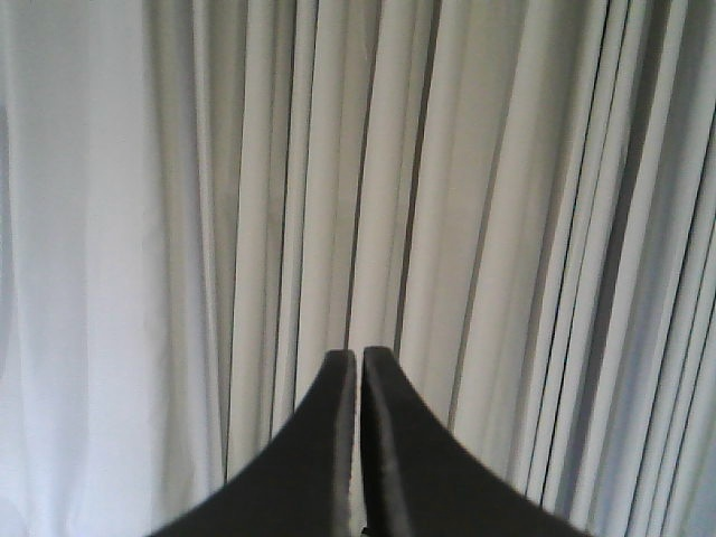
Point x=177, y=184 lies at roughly 104 centimeters from the camera.
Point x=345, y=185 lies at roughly 109 centimeters from the camera.
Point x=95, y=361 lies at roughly 105 centimeters from the camera.
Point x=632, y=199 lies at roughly 107 centimeters from the camera.
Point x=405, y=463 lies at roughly 7 centimeters from the camera.
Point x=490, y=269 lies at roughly 110 centimeters from the camera.
